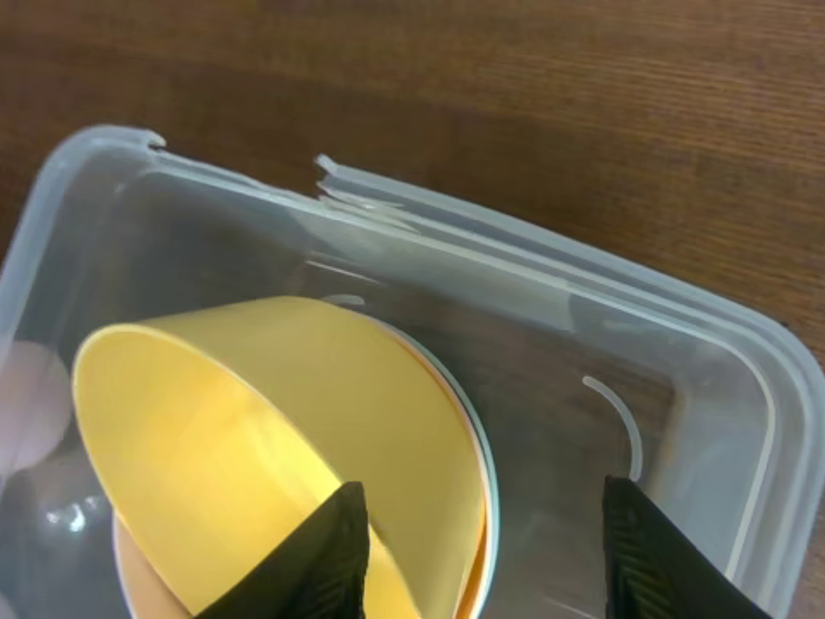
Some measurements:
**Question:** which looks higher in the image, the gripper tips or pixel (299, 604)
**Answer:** the gripper tips

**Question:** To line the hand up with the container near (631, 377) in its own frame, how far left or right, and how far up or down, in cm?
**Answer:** right by 6, down by 3

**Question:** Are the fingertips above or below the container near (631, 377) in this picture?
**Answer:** below

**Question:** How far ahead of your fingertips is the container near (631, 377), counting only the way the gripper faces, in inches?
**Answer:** 4

